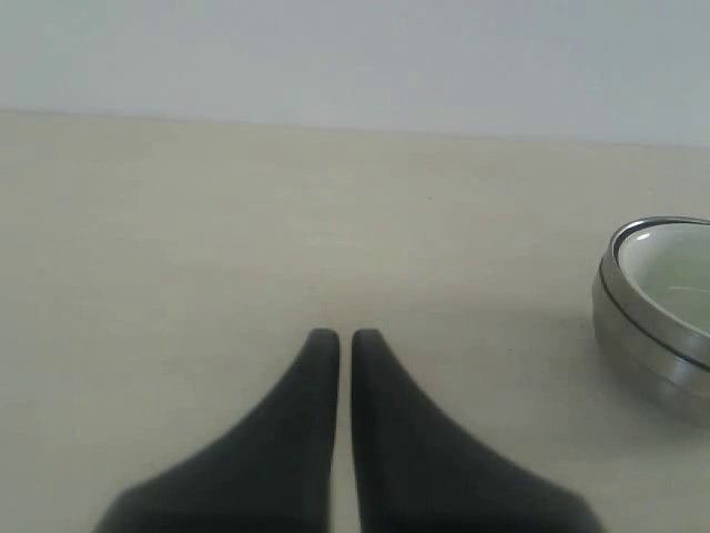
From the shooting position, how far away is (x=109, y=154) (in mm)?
597

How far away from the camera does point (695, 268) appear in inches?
14.91

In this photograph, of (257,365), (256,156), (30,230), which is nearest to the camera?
(257,365)

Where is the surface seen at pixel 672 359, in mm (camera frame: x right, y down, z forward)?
(176, 64, 303)

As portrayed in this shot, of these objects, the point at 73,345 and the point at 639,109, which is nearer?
the point at 73,345

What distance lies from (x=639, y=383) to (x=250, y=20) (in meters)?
0.53

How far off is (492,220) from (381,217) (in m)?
0.10

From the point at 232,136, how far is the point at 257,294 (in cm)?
30.4

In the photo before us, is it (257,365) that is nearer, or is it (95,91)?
(257,365)

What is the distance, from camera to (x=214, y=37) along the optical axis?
63.0cm

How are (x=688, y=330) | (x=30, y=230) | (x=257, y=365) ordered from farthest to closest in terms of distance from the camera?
(x=30, y=230)
(x=257, y=365)
(x=688, y=330)

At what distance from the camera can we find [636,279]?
35.5cm

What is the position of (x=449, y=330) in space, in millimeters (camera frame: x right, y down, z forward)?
(68, 62, 383)

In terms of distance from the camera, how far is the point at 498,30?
0.62 metres

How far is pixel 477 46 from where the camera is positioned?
629 mm

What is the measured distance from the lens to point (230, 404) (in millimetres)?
325

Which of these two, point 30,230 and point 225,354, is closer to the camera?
point 225,354

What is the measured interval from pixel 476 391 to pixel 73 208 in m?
0.39

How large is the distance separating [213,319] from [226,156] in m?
0.27

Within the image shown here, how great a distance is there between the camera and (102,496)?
10.84 inches

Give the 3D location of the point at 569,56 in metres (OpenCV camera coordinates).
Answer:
(0.250, -0.214, 0.635)

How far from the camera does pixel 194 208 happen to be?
0.51 meters

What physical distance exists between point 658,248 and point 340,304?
0.22 m
